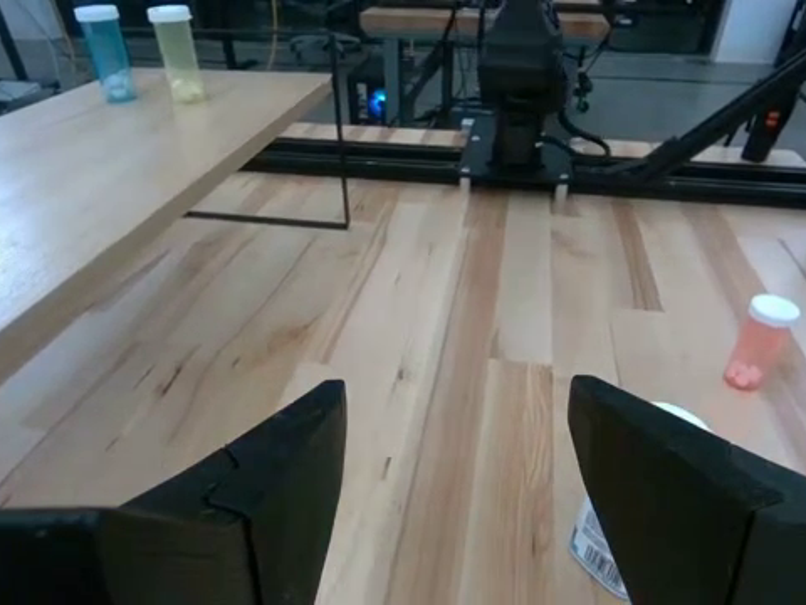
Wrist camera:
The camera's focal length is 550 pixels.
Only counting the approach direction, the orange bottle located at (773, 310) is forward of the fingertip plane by 21.3 centimetres.
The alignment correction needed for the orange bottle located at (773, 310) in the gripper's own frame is 21.3 centimetres to the right and 5.8 centimetres down.
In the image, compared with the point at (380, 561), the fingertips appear higher.
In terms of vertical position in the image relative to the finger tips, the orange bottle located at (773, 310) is further up.
